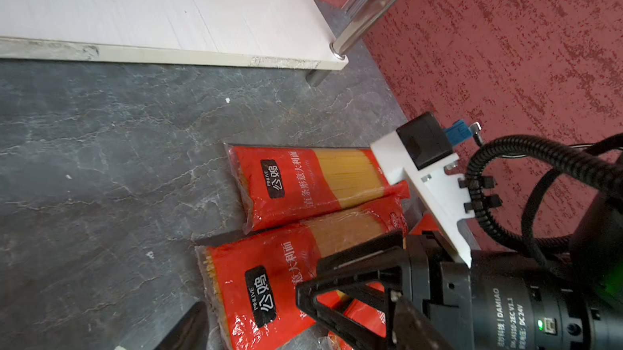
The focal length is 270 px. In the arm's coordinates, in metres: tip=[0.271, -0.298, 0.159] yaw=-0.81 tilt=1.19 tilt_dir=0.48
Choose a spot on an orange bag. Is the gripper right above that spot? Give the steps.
Orange bag: at (295, 184)
Spot straight below the gripper: (177, 346)
Offset right in the image ≈ 0.079 m
Offset up in the image ≈ 0.140 m
Image right, in the arm's axes = (cos(yaw), sin(yaw)) = (cos(-0.81), sin(-0.81)) = (0.689, -0.724)
Image up, in the arm's axes = (-sin(yaw), cos(yaw)) = (0.724, 0.689)
Move = offset right · image right + offset up · image up = 0.079 · (0.689, -0.724) + 0.140 · (0.724, 0.689) = (0.156, 0.039) m
New position = tip + move = (0.271, -0.298) + (0.156, 0.039) = (0.427, -0.259) m
Length of the move = √(0.156² + 0.039²) = 0.161 m
Lined up (within 0.02 m)? 0.161 ≥ 0.02, so no
